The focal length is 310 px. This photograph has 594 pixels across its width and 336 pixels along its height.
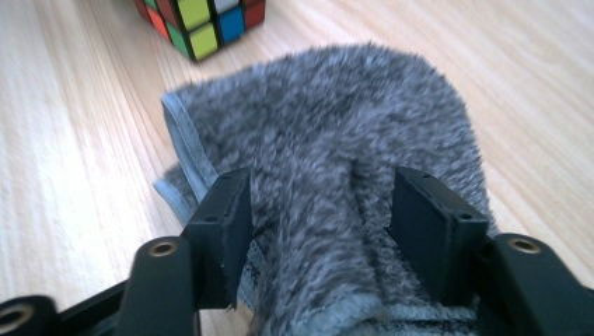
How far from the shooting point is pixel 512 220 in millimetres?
143

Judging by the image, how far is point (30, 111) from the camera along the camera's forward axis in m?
0.146

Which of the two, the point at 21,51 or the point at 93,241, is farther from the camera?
the point at 21,51

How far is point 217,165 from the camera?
107 millimetres

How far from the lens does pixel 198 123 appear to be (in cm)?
10.8

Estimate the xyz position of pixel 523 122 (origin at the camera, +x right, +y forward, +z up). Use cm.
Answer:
(12.8, 17.1, 2.6)

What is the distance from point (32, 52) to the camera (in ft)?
0.532

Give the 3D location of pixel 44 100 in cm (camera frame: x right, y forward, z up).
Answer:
(-12.5, 15.0, 3.4)

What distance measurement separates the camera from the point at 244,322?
0.349ft

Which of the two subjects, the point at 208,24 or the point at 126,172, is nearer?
the point at 126,172

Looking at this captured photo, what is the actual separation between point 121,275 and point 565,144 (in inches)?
8.97

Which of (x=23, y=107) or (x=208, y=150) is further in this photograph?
(x=23, y=107)

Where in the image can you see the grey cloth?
(329, 140)

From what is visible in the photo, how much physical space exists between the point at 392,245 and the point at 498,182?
9.0 centimetres

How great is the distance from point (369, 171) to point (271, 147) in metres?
0.038

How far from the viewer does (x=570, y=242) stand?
0.140 metres

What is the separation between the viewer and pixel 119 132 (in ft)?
0.477

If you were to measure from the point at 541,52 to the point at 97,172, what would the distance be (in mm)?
272
